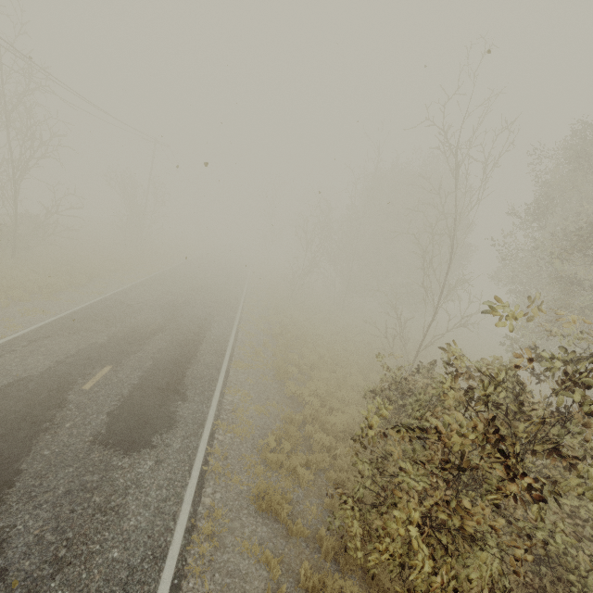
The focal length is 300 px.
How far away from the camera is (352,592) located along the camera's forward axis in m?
5.47

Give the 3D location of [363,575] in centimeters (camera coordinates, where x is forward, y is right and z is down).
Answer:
(591, 134, 557)

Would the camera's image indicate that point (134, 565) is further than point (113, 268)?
No

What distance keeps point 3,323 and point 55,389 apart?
5.62m

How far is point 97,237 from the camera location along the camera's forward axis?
3281cm

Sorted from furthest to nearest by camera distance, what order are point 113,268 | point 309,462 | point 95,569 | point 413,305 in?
point 413,305 → point 113,268 → point 309,462 → point 95,569

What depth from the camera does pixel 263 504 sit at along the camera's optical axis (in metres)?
6.30

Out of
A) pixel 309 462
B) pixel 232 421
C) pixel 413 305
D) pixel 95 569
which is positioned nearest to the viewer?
pixel 95 569

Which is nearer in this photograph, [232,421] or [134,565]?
[134,565]

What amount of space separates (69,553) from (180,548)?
1.70 meters

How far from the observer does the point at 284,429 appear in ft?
28.1

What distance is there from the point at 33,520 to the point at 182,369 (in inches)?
237

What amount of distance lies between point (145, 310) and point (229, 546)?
40.7ft

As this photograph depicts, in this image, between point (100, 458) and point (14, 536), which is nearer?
point (14, 536)

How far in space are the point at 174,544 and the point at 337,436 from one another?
19.1ft

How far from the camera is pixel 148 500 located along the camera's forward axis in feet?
19.5

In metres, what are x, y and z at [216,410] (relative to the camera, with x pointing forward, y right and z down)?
(9.35, -2.53, 3.58)

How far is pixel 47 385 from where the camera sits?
821 cm

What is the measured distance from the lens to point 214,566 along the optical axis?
5.31 m

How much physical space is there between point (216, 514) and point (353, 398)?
7473mm
